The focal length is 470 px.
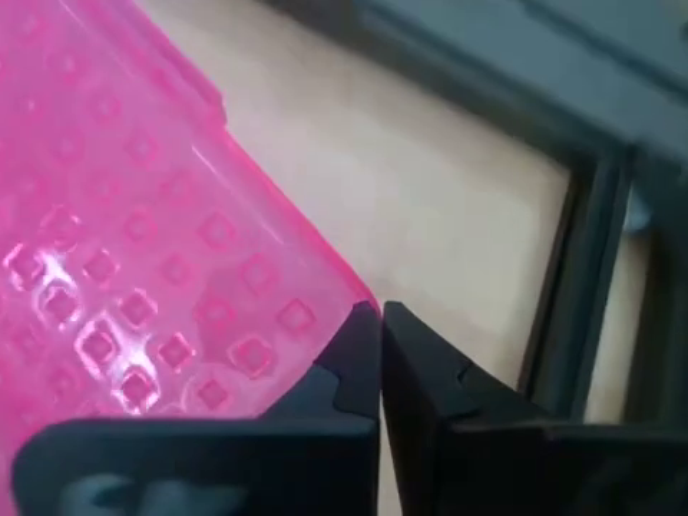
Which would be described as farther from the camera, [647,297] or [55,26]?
[647,297]

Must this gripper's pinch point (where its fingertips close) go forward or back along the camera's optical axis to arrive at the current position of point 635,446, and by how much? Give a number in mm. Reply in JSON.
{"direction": "back", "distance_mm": 74}

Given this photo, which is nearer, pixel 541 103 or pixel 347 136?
pixel 347 136

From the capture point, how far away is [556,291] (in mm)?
208

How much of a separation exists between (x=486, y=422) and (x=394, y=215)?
0.150 metres

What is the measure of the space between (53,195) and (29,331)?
0.039 meters

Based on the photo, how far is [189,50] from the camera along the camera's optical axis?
0.647 ft

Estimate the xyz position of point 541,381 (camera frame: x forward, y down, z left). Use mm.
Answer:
(191, 50, -80)

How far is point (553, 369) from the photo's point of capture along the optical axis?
7.55 inches

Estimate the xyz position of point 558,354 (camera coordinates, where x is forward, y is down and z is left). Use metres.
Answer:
(0.194, 0.040, -0.088)

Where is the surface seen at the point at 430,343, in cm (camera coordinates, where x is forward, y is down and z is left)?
(8.4, 1.5, -1.5)

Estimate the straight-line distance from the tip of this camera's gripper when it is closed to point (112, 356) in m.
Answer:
0.076

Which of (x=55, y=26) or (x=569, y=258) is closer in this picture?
(x=55, y=26)

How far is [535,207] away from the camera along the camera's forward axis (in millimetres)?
224

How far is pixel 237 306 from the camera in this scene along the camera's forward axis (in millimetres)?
134

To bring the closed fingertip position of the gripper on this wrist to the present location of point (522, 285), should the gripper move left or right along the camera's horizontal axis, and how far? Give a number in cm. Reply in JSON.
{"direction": "right", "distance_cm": 7.3}

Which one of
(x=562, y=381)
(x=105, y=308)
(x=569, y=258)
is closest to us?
(x=105, y=308)

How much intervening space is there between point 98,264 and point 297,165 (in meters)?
0.092

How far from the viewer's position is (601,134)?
231mm

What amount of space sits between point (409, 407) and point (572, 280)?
0.519ft

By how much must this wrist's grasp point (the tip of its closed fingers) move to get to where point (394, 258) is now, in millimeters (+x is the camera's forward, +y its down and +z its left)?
(88, -18, -14)

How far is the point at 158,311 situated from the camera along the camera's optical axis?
132 millimetres

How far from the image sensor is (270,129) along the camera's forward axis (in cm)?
19.8

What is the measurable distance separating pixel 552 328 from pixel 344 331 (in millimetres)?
144

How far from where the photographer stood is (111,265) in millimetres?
132

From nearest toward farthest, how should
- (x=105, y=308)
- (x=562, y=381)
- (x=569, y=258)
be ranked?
(x=105, y=308)
(x=562, y=381)
(x=569, y=258)
